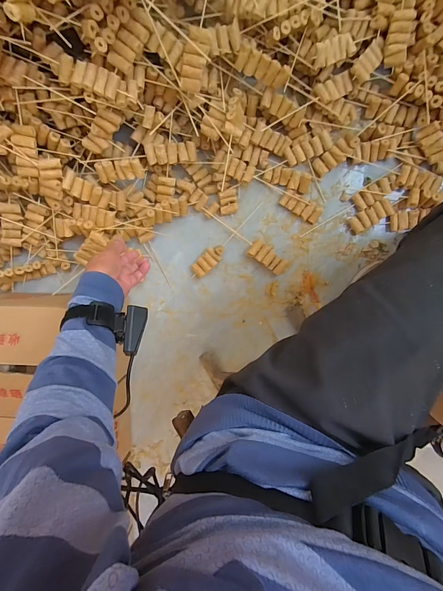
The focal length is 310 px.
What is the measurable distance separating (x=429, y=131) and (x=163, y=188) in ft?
1.788

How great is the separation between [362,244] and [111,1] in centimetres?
61.4

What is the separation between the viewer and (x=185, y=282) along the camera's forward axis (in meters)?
0.751

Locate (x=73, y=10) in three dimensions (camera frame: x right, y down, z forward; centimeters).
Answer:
(-23.6, -45.5, 50.2)

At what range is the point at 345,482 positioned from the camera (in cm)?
26.9

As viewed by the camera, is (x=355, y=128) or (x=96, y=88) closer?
(x=96, y=88)

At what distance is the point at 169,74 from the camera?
21.94 inches

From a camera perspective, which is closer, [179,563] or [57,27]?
[179,563]

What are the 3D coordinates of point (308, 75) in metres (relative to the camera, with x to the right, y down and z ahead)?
(0.177, -0.447, 0.639)

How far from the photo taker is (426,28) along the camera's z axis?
56.5cm

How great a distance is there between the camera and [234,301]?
0.747 meters

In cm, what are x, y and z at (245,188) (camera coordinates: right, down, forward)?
(5.4, -23.7, 69.9)

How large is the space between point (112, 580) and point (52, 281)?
0.741 metres

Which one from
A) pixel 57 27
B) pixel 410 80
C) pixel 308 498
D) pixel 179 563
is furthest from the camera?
pixel 410 80

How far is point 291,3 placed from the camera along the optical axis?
21.26 inches

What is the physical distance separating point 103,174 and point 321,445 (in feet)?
1.997

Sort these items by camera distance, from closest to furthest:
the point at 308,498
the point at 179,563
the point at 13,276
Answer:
1. the point at 179,563
2. the point at 308,498
3. the point at 13,276

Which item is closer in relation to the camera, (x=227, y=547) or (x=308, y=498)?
(x=227, y=547)

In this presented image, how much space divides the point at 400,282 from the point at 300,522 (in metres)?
0.229

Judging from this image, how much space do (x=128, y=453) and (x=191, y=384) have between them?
0.240 meters

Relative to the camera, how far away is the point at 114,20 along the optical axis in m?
0.473

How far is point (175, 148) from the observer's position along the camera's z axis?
2.103ft

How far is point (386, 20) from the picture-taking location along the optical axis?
0.570m
